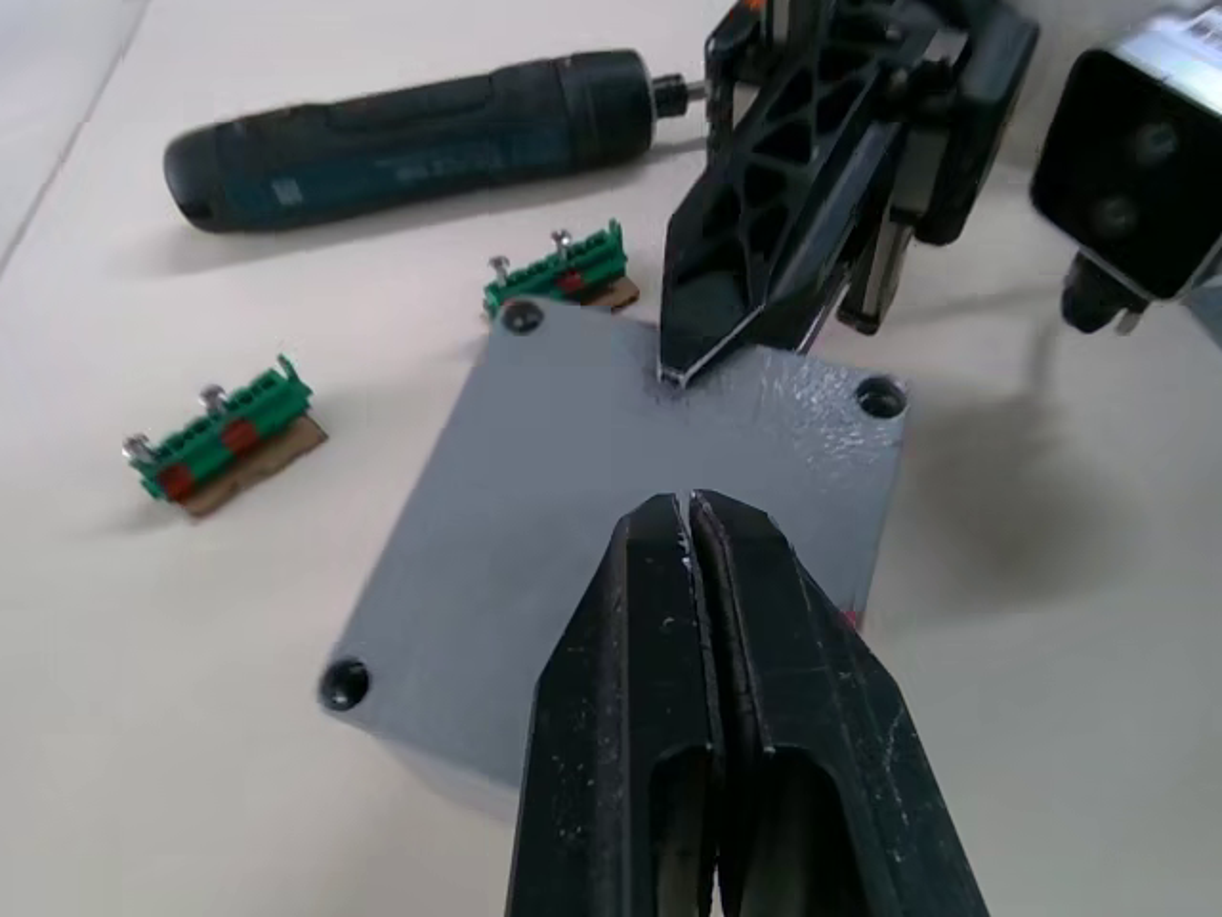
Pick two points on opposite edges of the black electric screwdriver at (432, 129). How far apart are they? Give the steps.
Actual span ≈ 3.6 cm
Edges: (425, 87), (445, 193)
Span in pixels = sqrt((445 - 425)^2 + (193 - 87)^2) = 108 px
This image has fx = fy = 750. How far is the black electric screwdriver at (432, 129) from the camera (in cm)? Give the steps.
Distance = focal length * actual span / span in pixels = 750 * 3.6 / 108 = 25.0 cm
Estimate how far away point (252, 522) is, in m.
0.200
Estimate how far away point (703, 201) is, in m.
0.138
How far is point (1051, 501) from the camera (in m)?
0.187
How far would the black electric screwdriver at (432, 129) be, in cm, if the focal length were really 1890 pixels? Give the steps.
Distance = focal length * actual span / span in pixels = 1890 * 3.6 / 108 = 63.0 cm
